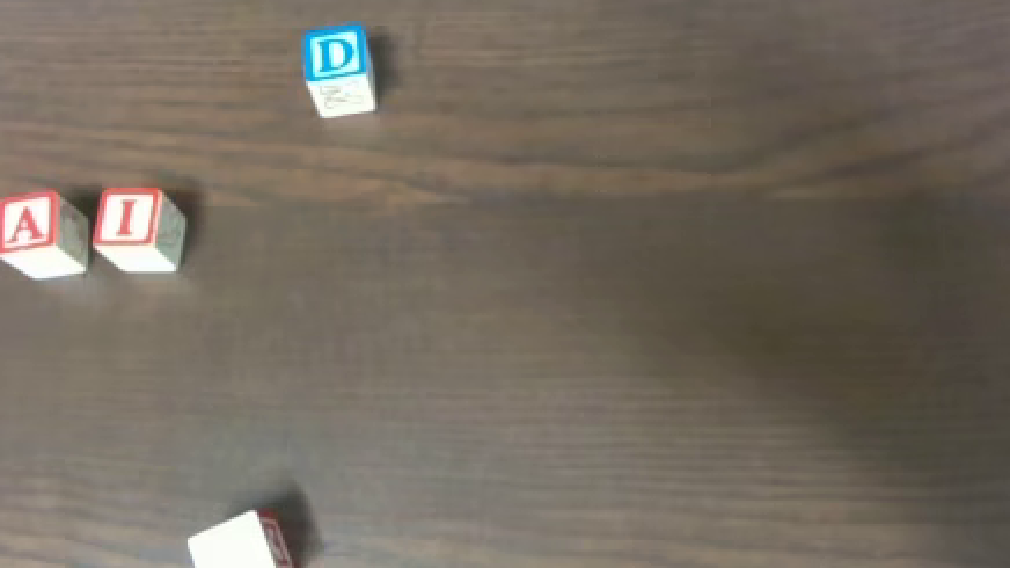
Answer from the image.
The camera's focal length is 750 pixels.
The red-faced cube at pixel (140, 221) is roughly 4.0 cm across.
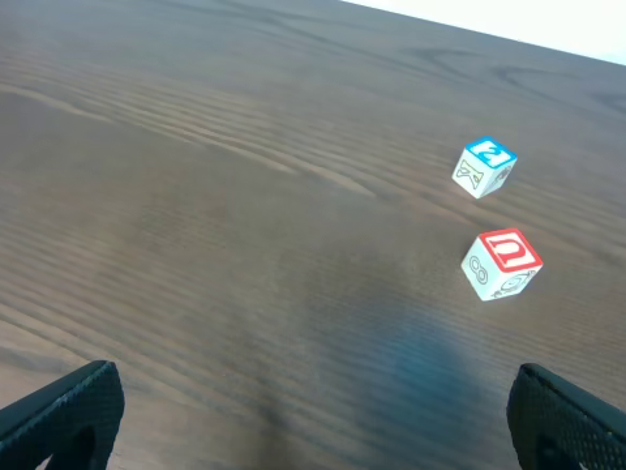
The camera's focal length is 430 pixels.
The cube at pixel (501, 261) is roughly 4.1 cm across.
